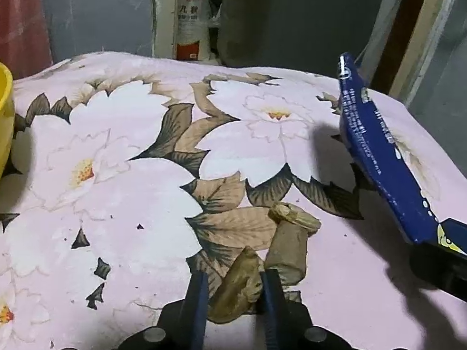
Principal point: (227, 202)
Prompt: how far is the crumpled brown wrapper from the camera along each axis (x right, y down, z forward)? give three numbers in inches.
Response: (0.1, 1.4, 4.7)

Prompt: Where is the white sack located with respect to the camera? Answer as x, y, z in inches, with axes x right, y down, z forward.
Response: (-7.5, -35.7, 47.4)

